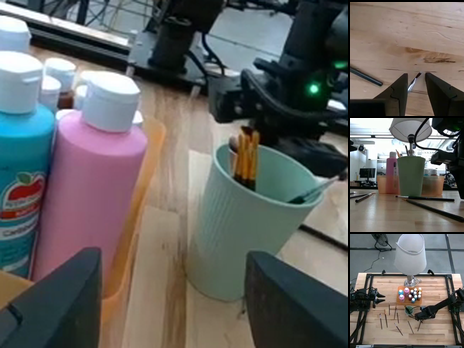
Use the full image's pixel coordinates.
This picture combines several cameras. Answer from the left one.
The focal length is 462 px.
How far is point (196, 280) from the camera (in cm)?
37.2
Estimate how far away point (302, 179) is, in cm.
35.1
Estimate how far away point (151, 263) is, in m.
0.386
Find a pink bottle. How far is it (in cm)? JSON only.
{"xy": [91, 168], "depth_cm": 24.7}
